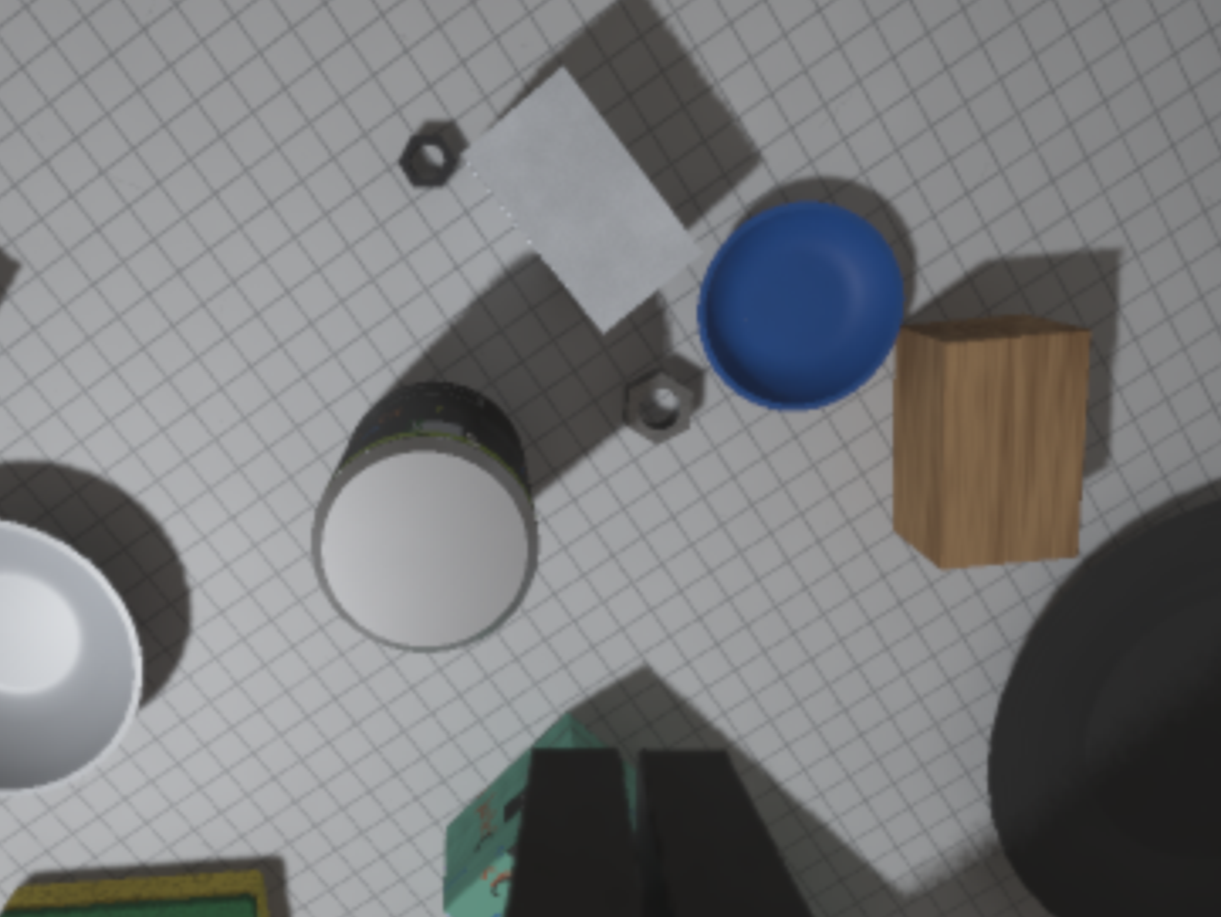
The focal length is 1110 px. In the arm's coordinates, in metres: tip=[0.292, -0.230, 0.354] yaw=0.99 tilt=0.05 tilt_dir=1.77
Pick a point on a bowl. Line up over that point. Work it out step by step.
Bowl: pixel (799, 306)
Spot straight below the gripper: (509, 339)
Offset right in the picture ≈ 0.116 m
Offset up in the picture ≈ 0.014 m
Picture right, in the arm's axes = (cos(yaw), sin(yaw)) = (cos(0.99), sin(0.99)) = (0.549, 0.836)
Picture up, in the arm's axes = (-sin(yaw), cos(yaw)) = (-0.836, 0.549)
Move = offset right × picture right + offset up × picture up = 0.116 × (0.549, 0.836) + 0.014 × (-0.836, 0.549) = (0.052, 0.105) m
Target = tip + move = (0.292, -0.230) + (0.052, 0.105) = (0.344, -0.125) m
Length of the move = √(0.052² + 0.105²) = 0.117 m
Lined up before the move (within 0.02 m)? 0.117 ≥ 0.02, so no
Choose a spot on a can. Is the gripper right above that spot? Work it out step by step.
Can: pixel (427, 522)
Spot straight below the gripper: (509, 339)
Offset right in the picture ≈ -0.029 m
Offset up in the picture ≈ -0.043 m
Picture right, in the arm's axes = (cos(yaw), sin(yaw)) = (cos(0.99), sin(0.99)) = (0.549, 0.836)
Picture up, in the arm's axes = (-sin(yaw), cos(yaw)) = (-0.836, 0.549)
Move = offset right × picture right + offset up × picture up = -0.029 × (0.549, 0.836) + (-0.043) × (-0.836, 0.549) = (0.020, -0.048) m
Target = tip + move = (0.292, -0.230) + (0.020, -0.048) = (0.312, -0.278) m
Length of the move = √(0.020² + (-0.048)²) = 0.052 m
Lined up (within 0.02 m)? 0.052 ≥ 0.02, so no
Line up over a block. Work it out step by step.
Block: pixel (583, 201)
Spot straight below the gripper: (509, 339)
Offset right in the picture ≈ 0.024 m
Offset up in the picture ≈ 0.055 m
Picture right, in the arm's axes = (cos(yaw), sin(yaw)) = (cos(0.99), sin(0.99)) = (0.549, 0.836)
Picture up, in the arm's axes = (-sin(yaw), cos(yaw)) = (-0.836, 0.549)
Move = offset right × picture right + offset up × picture up = 0.024 × (0.549, 0.836) + 0.055 × (-0.836, 0.549) = (-0.033, 0.050) m
Target = tip + move = (0.292, -0.230) + (-0.033, 0.050) = (0.259, -0.180) m
Length of the move = √((-0.033)² + 0.050²) = 0.060 m
Lined up before the move (within 0.02 m)? 0.060 ≥ 0.02, so no
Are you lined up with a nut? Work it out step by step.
Nut: pixel (671, 421)
Spot straight below the gripper: (509, 339)
Offset right in the picture ≈ 0.066 m
Offset up in the picture ≈ -0.032 m
Picture right, in the arm's axes = (cos(yaw), sin(yaw)) = (cos(0.99), sin(0.99)) = (0.549, 0.836)
Picture up, in the arm's axes = (-sin(yaw), cos(yaw)) = (-0.836, 0.549)
Move = offset right × picture right + offset up × picture up = 0.066 × (0.549, 0.836) + (-0.032) × (-0.836, 0.549) = (0.063, 0.038) m
Target = tip + move = (0.292, -0.230) + (0.063, 0.038) = (0.355, -0.192) m
Length of the move = √(0.063² + 0.038²) = 0.074 m
Lined up (within 0.02 m)? 0.074 ≥ 0.02, so no
